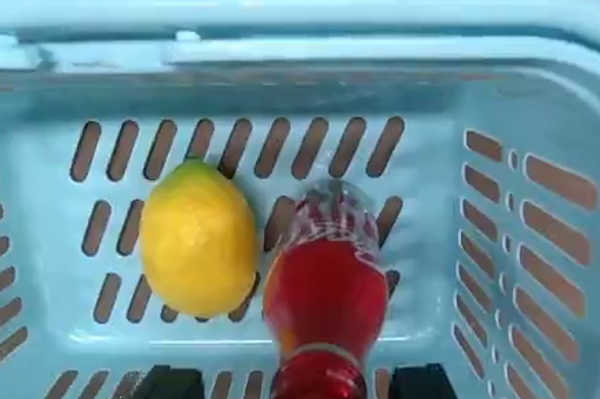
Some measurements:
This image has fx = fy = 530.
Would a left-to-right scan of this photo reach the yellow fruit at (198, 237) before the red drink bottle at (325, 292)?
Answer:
Yes
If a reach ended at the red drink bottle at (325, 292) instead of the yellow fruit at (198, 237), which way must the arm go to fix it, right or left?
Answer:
Left
